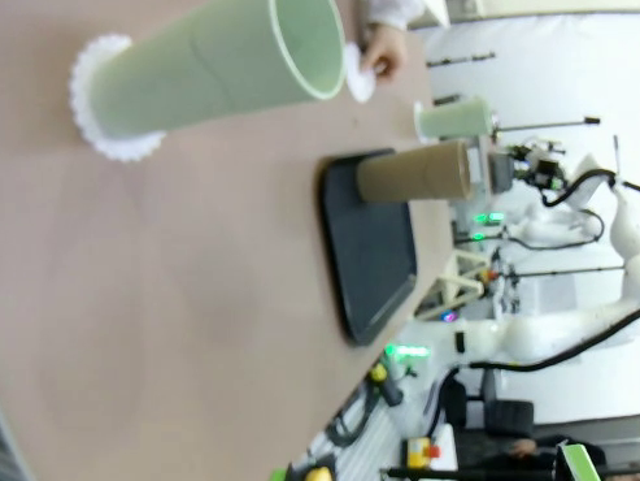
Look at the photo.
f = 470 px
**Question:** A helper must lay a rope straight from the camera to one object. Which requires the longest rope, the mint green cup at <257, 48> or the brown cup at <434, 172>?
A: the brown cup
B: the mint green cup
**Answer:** A

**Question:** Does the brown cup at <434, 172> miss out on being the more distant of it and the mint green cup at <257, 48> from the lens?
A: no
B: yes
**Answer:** A

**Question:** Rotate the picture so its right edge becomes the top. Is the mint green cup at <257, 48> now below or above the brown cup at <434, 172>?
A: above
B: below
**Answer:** B

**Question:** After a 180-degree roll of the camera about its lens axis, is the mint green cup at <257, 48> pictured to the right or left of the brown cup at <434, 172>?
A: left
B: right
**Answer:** B

